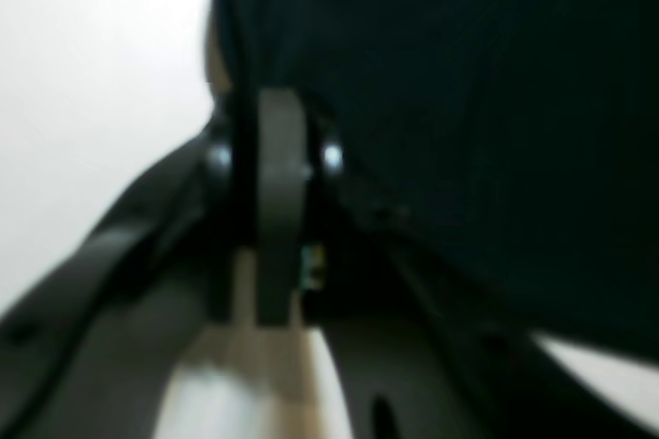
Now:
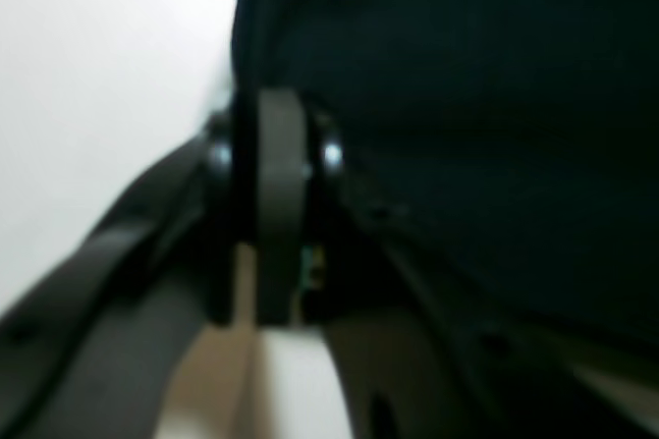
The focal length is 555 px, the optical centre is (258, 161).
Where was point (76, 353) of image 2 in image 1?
on the gripper
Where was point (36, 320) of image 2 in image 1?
on the gripper
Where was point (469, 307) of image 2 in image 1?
on the gripper
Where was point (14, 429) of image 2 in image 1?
on the gripper
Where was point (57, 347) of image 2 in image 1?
on the gripper
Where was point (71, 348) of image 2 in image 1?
on the gripper
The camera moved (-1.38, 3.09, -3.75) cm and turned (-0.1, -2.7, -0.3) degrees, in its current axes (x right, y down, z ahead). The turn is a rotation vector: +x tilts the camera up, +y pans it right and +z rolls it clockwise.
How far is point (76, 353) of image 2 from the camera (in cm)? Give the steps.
Same point in image 1: it moves with the camera, so can't triangulate
Depth ≈ 5.9 cm
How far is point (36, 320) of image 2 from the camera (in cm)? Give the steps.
Same point in image 1: it moves with the camera, so can't triangulate
Depth ≈ 6.2 cm
